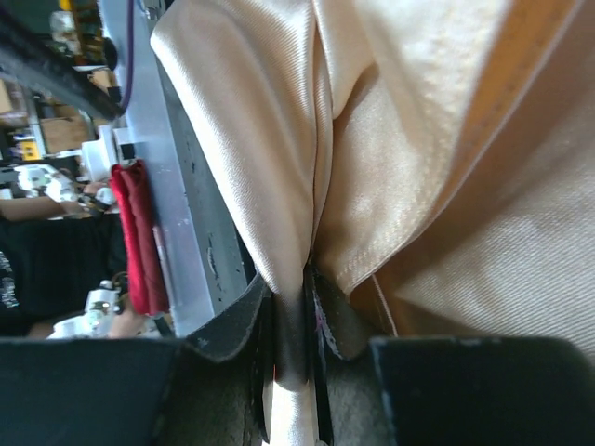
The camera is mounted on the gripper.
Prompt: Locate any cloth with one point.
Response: (418, 138)

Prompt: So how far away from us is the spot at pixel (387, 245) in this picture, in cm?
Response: 9.7cm

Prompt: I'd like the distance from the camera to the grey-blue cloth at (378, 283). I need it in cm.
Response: I can't spot any grey-blue cloth.

